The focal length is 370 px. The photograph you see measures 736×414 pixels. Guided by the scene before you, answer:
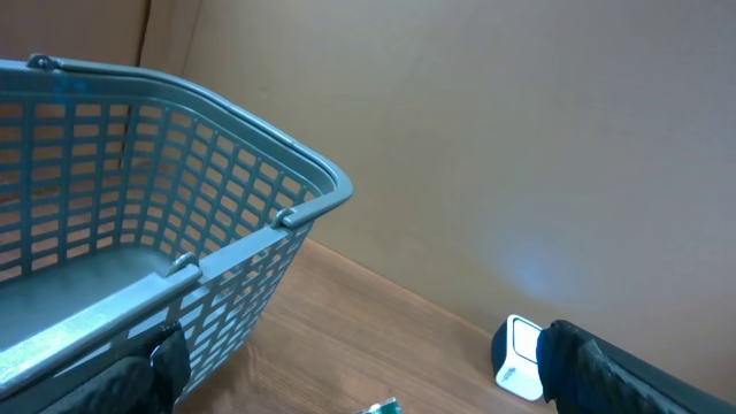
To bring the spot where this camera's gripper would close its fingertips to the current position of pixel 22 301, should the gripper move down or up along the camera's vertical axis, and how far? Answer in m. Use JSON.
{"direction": "down", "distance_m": 0.066}

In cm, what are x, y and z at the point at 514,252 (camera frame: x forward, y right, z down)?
(74.1, 29.3, 8.7)

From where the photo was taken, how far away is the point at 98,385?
6.6cm

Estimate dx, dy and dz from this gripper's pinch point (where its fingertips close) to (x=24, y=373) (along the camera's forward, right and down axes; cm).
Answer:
(2.8, -11.3, 2.1)

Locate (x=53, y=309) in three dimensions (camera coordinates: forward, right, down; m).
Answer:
(0.407, -0.347, 0.112)

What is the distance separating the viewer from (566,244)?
0.714 m

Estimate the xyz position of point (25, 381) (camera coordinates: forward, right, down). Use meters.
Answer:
(0.123, -0.114, 0.058)

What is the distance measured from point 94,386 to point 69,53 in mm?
699

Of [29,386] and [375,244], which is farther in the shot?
[375,244]

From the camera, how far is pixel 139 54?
67.9 cm

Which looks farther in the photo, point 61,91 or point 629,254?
point 629,254

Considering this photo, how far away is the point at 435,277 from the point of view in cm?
79.5

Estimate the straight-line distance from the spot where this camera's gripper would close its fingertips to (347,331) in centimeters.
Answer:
55.7

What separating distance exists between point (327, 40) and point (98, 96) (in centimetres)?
40.9

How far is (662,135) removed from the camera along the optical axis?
0.621 m

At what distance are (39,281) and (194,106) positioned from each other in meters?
0.272

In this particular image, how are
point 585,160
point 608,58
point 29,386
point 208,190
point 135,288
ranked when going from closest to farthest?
point 29,386 < point 135,288 < point 208,190 < point 608,58 < point 585,160

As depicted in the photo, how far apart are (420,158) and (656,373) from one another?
2.192ft

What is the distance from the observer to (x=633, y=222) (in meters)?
0.677

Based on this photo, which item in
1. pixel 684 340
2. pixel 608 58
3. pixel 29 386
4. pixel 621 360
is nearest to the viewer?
pixel 621 360

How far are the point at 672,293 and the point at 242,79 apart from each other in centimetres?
93.5

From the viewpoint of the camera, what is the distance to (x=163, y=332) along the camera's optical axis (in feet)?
0.281

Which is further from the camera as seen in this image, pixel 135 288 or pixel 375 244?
pixel 375 244

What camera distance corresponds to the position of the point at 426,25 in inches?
25.33

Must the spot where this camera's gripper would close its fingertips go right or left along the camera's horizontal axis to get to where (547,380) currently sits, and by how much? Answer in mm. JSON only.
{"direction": "right", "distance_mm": 49}

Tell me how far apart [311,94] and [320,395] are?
1.725ft

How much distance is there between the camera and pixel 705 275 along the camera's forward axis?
0.680m
